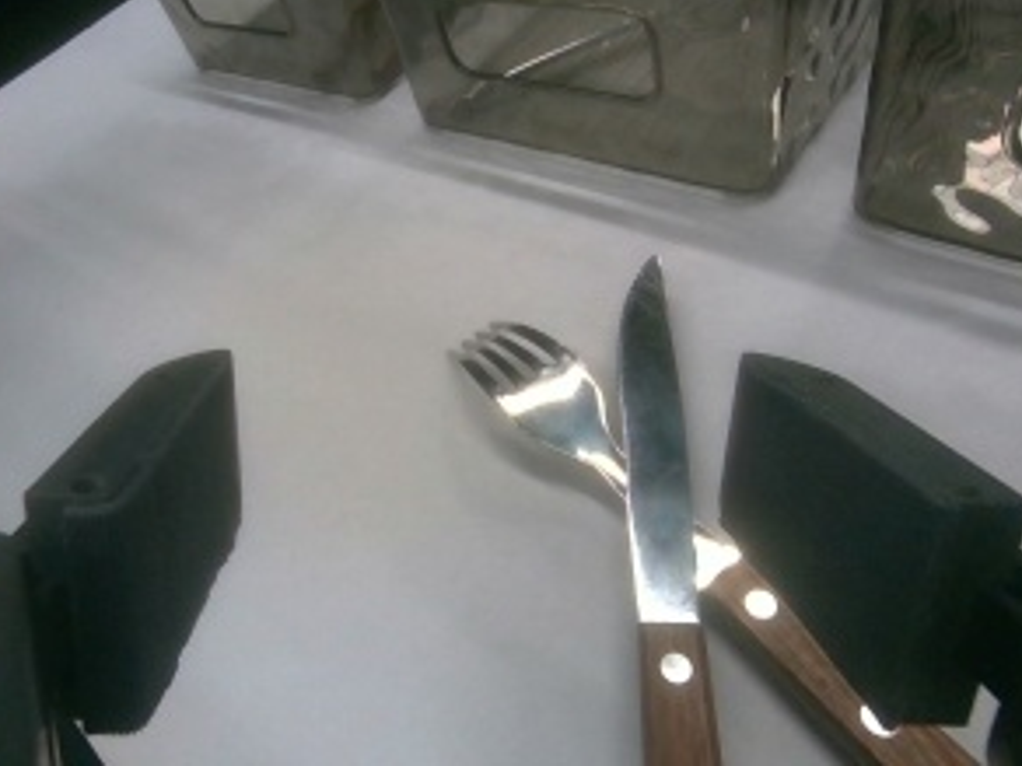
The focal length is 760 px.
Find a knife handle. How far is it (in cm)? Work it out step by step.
Location: (677, 715)
Edge pixels: (646, 695), (712, 692)
Size in pixels = sqrt((712 - 646)^2 + (695 - 692)^2) = 66 px
True size ≈ 1.2 cm
Depth = focal length * true size / size in pixels = 760 * 1.2 / 66 = 13.8 cm
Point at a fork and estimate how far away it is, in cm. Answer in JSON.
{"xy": [523, 369], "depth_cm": 20.8}
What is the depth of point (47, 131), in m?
0.441
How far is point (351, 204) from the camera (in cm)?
30.5
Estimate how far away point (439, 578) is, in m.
0.190
